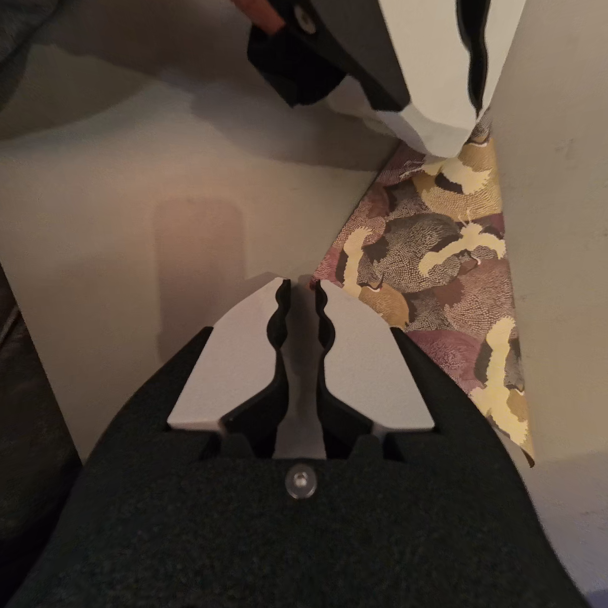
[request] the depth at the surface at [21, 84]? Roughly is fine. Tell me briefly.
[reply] Estimated at 14 centimetres.
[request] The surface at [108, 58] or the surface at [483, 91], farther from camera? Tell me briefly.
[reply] the surface at [108, 58]
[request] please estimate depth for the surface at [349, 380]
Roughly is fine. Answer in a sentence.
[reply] That's 7 centimetres.
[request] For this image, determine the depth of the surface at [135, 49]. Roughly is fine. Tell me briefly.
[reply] Approximately 14 centimetres.
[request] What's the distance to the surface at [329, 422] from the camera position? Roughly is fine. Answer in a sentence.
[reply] That's 7 centimetres.
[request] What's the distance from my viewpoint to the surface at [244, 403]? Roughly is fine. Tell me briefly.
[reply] 7 centimetres, roughly.
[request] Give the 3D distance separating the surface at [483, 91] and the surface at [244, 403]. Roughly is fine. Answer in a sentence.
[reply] It's about 13 centimetres.
